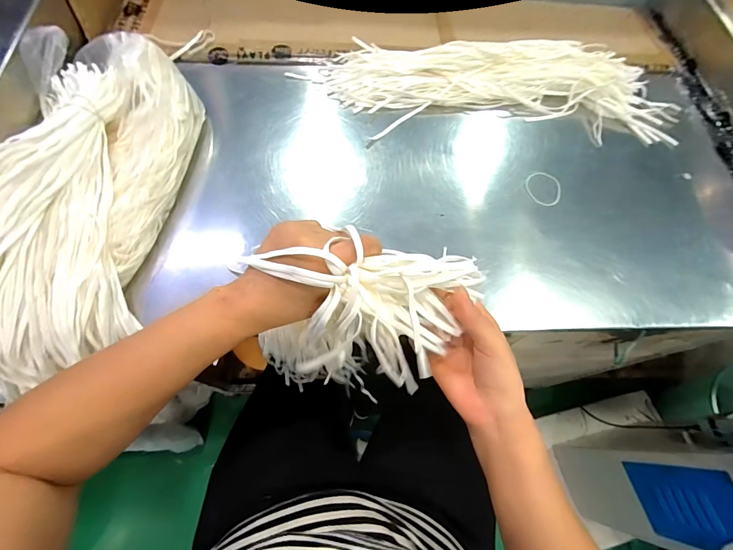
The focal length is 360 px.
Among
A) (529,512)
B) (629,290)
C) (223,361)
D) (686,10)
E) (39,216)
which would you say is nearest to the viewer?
(529,512)

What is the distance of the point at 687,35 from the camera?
668mm

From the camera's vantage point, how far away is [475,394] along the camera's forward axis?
1.006ft

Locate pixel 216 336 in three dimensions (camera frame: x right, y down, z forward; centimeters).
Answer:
(-12.2, 5.0, 29.1)

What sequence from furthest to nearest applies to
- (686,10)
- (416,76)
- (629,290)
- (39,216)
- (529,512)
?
(686,10) > (416,76) > (629,290) > (39,216) > (529,512)

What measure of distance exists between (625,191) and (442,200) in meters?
0.288

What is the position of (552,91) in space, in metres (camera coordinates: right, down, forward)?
(0.315, -0.311, 0.605)

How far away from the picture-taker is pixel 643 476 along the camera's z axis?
0.731m

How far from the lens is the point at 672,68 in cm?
65.2

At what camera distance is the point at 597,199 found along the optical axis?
535 millimetres

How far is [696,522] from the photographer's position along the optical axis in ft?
2.091

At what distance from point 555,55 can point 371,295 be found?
23.00 inches

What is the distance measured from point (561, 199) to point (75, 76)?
703 mm

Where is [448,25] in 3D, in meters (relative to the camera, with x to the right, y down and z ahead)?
(0.163, -0.496, 0.711)

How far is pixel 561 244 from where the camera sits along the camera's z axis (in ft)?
1.629

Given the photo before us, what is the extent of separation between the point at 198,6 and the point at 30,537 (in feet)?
2.811

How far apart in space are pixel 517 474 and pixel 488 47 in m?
0.631

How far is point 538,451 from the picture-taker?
0.298 m

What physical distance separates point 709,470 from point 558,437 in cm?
48.6

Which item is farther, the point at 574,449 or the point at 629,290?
the point at 574,449

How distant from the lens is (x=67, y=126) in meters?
0.457

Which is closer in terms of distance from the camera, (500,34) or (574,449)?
(500,34)
